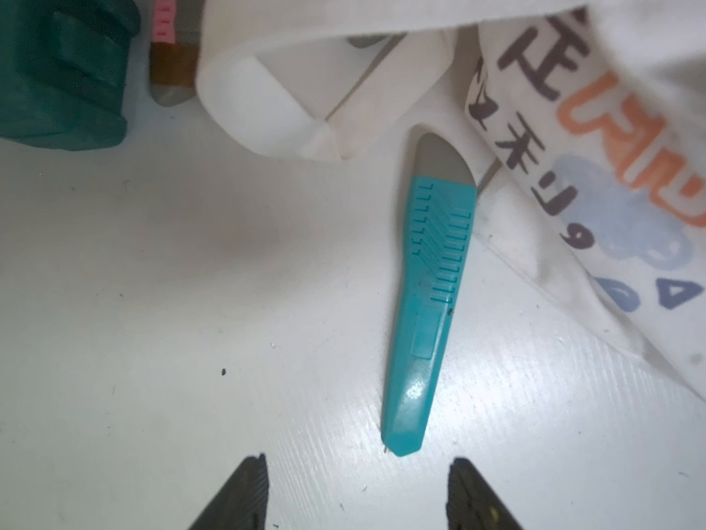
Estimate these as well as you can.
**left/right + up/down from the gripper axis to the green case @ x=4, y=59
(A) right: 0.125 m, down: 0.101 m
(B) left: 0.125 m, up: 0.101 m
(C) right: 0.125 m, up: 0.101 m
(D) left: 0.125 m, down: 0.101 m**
(B) left: 0.125 m, up: 0.101 m

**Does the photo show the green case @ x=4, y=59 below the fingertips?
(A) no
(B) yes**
(A) no

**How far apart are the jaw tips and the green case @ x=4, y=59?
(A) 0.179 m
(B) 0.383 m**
(A) 0.179 m

